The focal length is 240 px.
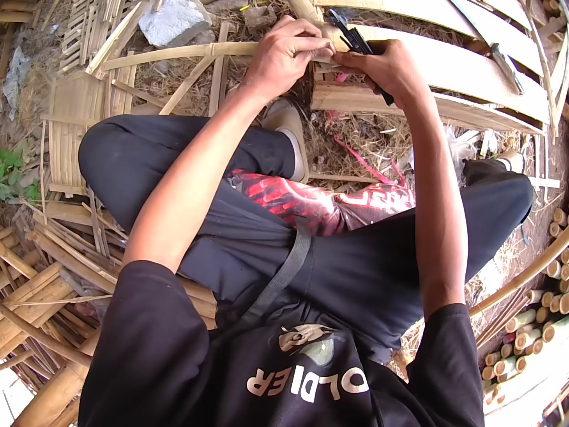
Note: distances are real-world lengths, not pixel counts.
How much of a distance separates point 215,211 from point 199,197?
0.064 m

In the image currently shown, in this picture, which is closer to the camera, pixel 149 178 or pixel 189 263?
pixel 149 178

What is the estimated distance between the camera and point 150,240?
229 millimetres

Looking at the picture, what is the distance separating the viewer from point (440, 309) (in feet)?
0.771

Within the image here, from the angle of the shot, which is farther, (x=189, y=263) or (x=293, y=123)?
(x=293, y=123)

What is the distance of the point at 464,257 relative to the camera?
0.244 m

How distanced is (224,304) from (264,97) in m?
0.329

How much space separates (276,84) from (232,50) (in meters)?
0.121

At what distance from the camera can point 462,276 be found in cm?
24.4

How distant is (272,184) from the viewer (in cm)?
44.9

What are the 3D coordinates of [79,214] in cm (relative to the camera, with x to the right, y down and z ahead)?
(-81.4, 0.9, 69.3)

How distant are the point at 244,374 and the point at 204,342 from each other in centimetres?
5.1

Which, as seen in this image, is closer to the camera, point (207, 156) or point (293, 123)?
point (207, 156)

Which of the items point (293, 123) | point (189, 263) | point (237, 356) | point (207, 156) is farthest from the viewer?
point (293, 123)

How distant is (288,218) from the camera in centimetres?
46.7

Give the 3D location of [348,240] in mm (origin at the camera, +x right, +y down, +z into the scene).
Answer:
(95, 40, 344)

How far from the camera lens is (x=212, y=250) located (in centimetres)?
30.9

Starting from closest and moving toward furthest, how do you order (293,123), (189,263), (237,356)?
(237,356) → (189,263) → (293,123)

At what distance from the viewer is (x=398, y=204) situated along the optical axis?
0.476m

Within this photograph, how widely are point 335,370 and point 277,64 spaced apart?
35.3 cm

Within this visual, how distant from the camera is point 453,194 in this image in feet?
0.768

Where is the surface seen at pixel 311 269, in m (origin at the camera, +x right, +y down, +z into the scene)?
(0.038, 0.078, 0.327)

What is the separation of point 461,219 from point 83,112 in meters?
1.074
